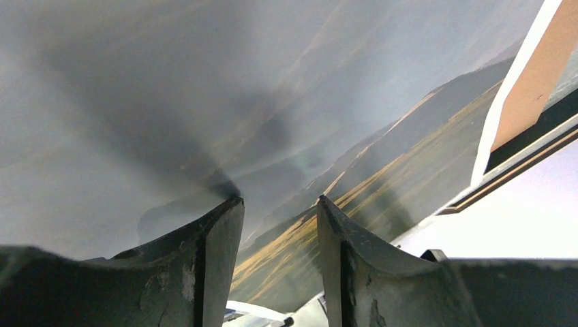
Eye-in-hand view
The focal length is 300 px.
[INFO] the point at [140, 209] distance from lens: 12.0 centimeters
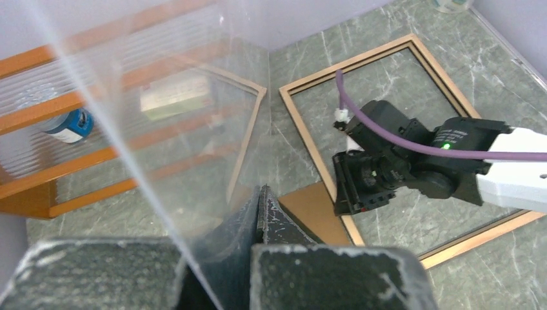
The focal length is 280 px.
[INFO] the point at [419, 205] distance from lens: 51.9 centimeters
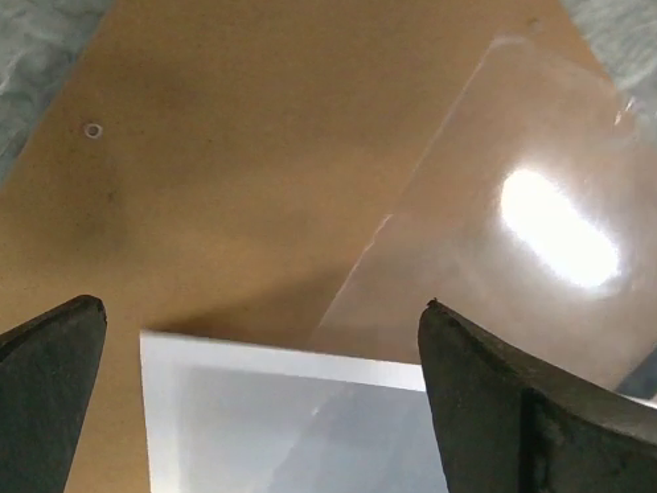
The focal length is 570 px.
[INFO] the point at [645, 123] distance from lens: 26.9 centimeters
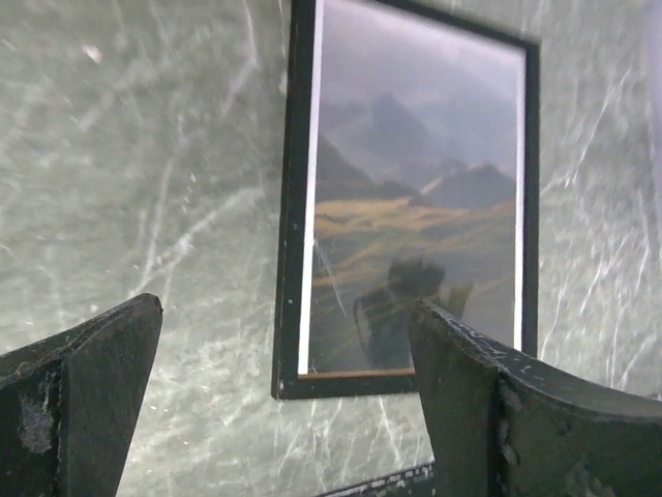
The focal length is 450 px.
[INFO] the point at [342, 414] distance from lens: 46.6 centimeters
